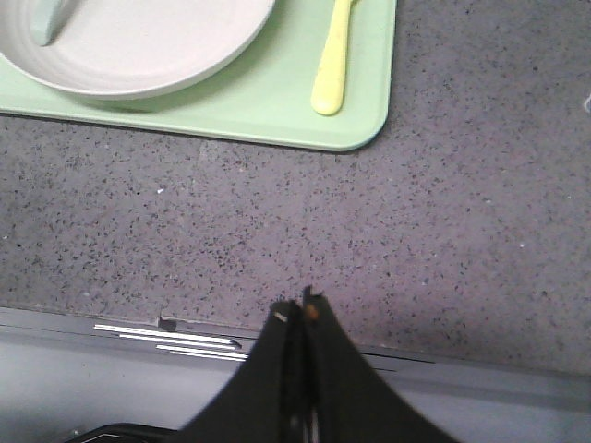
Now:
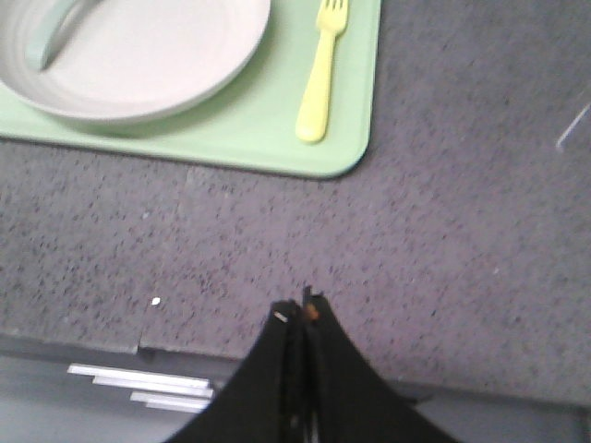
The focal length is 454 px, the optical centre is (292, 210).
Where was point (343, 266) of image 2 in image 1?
[362, 240]
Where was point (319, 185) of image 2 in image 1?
[337, 157]
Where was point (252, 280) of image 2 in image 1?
[270, 255]
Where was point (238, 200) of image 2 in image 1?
[253, 175]
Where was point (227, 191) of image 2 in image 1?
[242, 165]
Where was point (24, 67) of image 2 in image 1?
[29, 42]
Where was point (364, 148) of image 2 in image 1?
[383, 120]
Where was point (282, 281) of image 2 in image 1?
[300, 256]
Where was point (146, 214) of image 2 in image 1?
[160, 190]
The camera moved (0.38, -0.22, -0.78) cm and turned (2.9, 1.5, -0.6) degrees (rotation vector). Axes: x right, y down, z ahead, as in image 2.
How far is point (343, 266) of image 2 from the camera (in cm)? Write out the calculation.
Same point in image 1: (362, 240)
Lens distortion: small
Corrected for the turn = (362, 240) rotated by (-2.9, -1.5, 0.6) degrees = (350, 264)
Shift in x = 350 - 343 = 7 px, too small to triangulate
Estimated depth ≈ 29.8 cm
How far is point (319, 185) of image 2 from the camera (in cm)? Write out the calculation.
Same point in image 1: (337, 157)
Lens distortion: small
Corrected for the turn = (337, 157) rotated by (-2.9, -1.5, 0.6) degrees = (325, 181)
Shift in x = 325 - 319 = 6 px, too small to triangulate
Estimated depth ≈ 32.6 cm
